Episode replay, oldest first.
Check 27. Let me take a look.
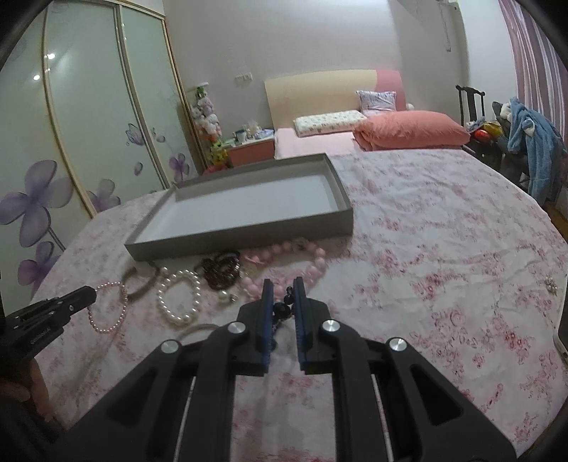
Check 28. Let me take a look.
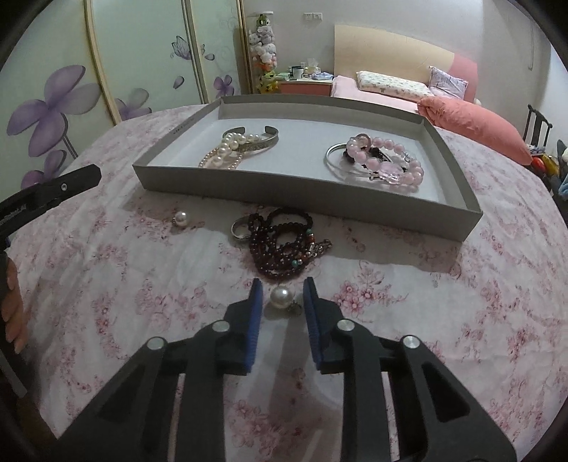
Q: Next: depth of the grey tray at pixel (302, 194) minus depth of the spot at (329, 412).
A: roughly 0.07 m
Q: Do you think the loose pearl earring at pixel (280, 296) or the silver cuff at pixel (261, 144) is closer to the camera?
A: the loose pearl earring
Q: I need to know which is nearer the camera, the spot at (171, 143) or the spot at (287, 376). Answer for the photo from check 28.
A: the spot at (287, 376)
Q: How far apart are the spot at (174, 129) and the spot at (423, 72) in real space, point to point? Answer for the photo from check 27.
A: roughly 2.79 m
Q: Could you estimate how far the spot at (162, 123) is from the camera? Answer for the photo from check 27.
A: roughly 1.52 m
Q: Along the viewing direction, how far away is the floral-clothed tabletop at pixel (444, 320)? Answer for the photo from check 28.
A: roughly 0.10 m
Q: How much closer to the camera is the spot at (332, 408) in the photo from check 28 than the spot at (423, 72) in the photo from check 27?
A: 1.53 m
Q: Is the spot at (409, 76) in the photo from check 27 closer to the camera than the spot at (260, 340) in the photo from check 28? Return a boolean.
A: false
